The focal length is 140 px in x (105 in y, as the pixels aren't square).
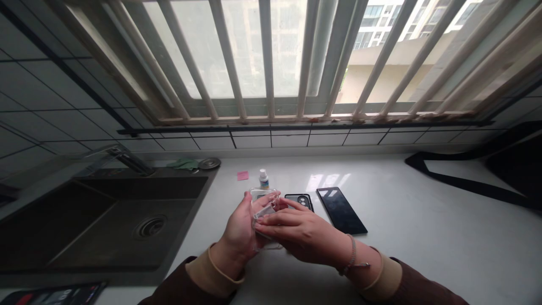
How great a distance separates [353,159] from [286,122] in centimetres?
36.2

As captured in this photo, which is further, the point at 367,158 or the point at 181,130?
the point at 367,158

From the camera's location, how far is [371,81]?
398 mm

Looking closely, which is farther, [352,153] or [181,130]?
[352,153]

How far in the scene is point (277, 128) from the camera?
0.499 m

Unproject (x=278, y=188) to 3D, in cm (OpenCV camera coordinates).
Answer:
(1.8, 24.1, 69.2)

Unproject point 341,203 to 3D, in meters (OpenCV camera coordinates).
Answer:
(0.193, 0.192, 0.392)

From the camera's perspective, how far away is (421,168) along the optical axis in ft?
1.685

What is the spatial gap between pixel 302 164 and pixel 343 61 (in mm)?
469

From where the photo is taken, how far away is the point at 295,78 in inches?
40.84

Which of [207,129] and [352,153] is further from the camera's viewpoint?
[352,153]

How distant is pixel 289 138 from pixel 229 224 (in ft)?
1.354

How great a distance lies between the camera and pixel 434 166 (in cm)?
47.9

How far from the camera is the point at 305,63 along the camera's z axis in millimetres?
358

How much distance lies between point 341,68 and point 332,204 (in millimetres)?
504

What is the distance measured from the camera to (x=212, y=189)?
88.2 centimetres

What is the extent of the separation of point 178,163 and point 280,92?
104.2 cm

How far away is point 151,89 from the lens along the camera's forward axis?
45.0 centimetres

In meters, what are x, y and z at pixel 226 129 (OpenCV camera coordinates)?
(-0.176, -0.117, 0.495)

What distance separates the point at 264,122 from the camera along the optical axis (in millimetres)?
488

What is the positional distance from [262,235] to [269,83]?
48.6 cm
